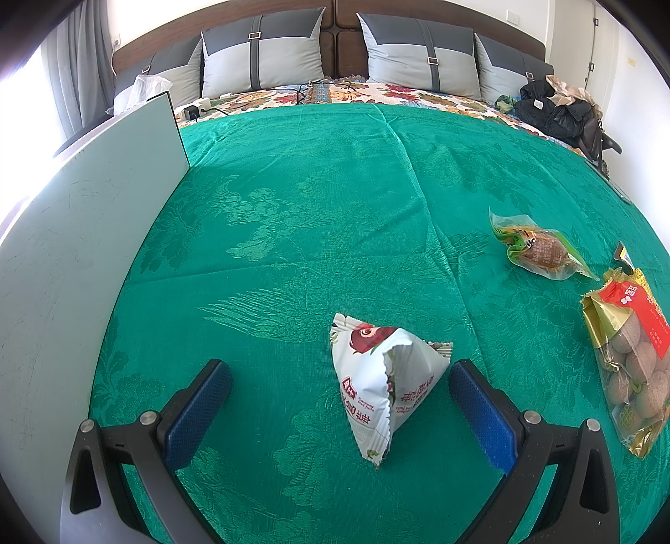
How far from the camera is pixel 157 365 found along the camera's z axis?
108 millimetres

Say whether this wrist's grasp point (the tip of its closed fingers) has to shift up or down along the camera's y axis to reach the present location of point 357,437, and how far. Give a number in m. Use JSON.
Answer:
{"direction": "down", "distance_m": 0.021}

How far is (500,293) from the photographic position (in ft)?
0.438

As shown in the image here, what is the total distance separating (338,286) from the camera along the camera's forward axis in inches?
5.42

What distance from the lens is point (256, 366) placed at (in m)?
0.112

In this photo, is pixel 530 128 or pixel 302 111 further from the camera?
pixel 530 128

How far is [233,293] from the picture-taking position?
13.5 cm

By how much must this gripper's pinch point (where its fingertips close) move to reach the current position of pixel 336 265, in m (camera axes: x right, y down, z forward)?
(-0.001, -0.048, 0.016)

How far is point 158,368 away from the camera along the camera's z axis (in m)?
0.108

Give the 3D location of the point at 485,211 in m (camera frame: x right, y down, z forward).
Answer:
(0.121, -0.062, 0.180)

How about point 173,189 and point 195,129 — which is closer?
point 173,189

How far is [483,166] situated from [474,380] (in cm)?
24.8

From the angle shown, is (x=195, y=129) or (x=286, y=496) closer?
(x=286, y=496)

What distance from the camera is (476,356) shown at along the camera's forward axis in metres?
0.112

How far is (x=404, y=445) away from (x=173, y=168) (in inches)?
11.42

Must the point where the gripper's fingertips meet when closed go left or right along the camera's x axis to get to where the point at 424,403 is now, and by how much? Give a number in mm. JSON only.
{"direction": "right", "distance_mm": 39}

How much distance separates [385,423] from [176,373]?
10.3cm

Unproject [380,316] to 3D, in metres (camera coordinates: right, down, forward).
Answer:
(0.021, 0.014, 0.127)

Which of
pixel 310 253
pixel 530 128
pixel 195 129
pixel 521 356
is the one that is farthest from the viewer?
pixel 530 128

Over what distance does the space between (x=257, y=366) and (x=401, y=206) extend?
14.4cm

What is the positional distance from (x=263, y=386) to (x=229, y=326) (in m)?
0.037

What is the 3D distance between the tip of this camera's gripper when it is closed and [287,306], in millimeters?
36

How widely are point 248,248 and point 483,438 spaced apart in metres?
0.159

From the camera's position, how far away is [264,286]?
138 millimetres

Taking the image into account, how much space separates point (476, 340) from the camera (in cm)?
11.7

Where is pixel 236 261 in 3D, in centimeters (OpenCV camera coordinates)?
(-6.2, -1.6, 14.9)

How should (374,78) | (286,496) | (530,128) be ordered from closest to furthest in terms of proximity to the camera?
(286,496) < (530,128) < (374,78)
